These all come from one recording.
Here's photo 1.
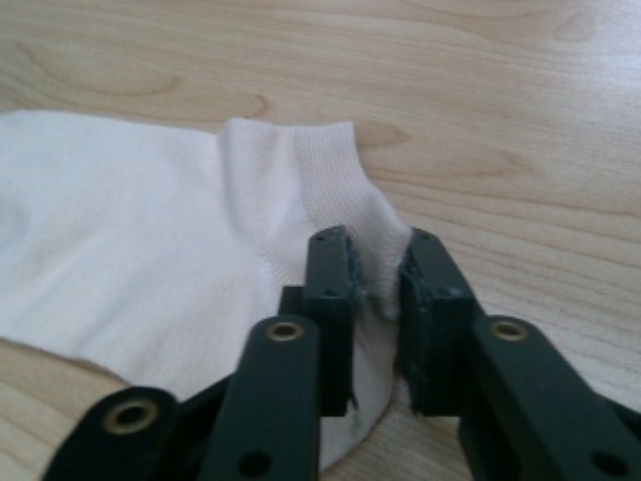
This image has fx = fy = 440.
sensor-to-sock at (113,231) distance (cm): 12
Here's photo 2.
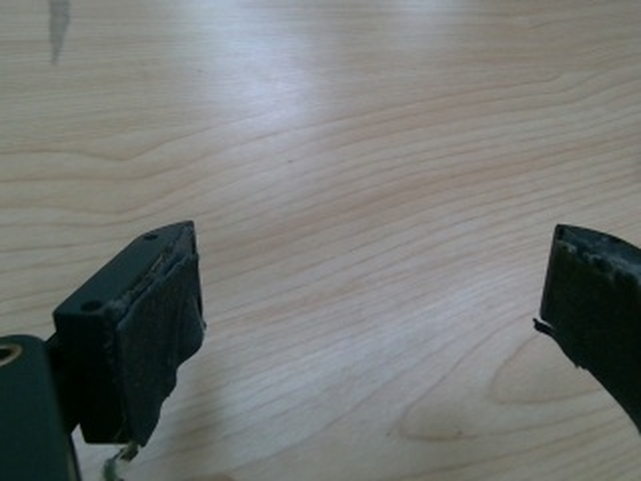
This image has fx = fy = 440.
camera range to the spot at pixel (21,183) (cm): 15
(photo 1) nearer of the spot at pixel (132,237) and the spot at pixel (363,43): spot at pixel (132,237)
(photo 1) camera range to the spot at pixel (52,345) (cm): 12
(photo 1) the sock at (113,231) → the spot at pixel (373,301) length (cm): 8
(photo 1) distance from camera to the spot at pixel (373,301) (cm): 9
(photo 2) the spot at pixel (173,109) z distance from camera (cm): 18
